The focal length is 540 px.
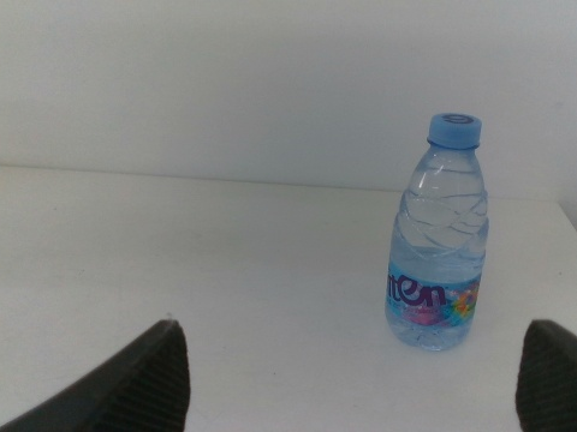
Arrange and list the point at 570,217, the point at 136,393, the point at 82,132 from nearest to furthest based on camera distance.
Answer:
the point at 136,393 → the point at 570,217 → the point at 82,132

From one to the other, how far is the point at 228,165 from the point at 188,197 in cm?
7.2

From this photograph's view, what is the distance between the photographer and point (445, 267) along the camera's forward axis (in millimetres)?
349

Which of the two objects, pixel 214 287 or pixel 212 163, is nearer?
pixel 214 287

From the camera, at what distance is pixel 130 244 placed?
20.79 inches

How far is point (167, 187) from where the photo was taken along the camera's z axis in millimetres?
653

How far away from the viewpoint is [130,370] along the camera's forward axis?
0.309 feet

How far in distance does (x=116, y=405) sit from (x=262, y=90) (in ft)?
1.838

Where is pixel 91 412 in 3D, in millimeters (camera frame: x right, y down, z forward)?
(-28, 28, 81)

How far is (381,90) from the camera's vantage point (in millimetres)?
596

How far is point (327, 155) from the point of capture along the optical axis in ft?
2.109

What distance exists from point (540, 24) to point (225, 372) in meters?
0.453

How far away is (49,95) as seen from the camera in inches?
26.30

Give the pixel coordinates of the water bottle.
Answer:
(434, 240)

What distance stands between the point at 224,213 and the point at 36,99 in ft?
0.917

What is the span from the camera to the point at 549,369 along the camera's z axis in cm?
10.0

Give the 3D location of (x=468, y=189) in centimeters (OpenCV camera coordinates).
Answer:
(11.3, -1.7, 33.5)

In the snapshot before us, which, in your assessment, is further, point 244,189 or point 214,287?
point 244,189
